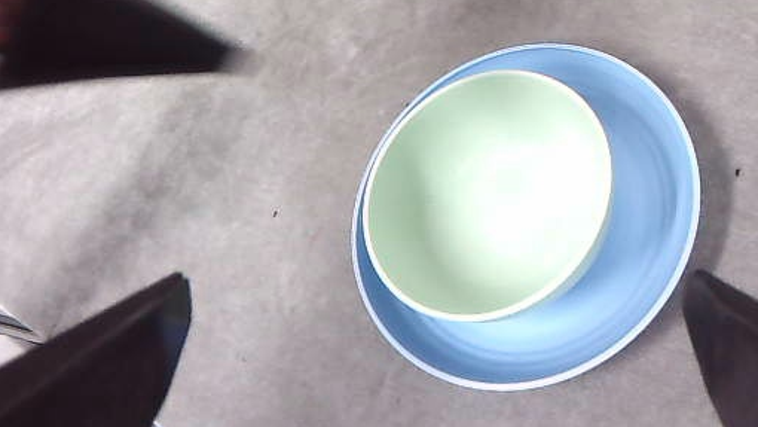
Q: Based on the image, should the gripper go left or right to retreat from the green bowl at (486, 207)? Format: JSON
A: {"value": "left"}
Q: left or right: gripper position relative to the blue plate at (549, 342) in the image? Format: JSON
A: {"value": "left"}
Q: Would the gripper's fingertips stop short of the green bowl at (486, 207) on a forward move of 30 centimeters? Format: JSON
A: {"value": false}
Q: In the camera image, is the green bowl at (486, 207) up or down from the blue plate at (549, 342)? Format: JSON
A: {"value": "up"}
